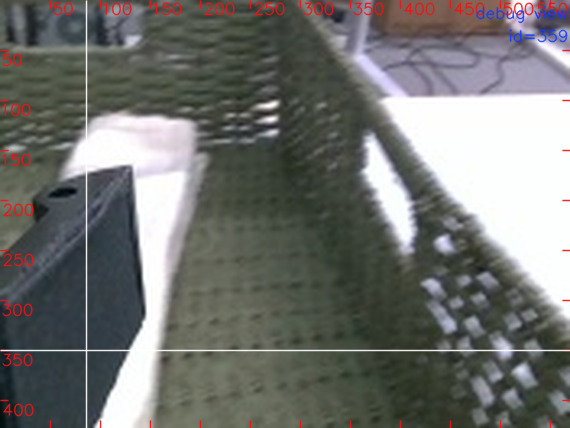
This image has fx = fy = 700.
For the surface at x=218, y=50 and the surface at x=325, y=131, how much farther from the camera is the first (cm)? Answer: 6.9
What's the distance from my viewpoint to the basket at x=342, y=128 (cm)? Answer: 34.4
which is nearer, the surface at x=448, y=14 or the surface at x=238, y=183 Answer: surface at x=238, y=183
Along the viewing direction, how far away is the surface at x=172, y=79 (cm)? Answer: 44.3
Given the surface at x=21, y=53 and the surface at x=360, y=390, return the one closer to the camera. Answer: surface at x=360, y=390
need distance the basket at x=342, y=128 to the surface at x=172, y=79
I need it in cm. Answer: 14.6
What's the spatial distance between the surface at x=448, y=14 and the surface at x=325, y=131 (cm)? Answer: 236.4
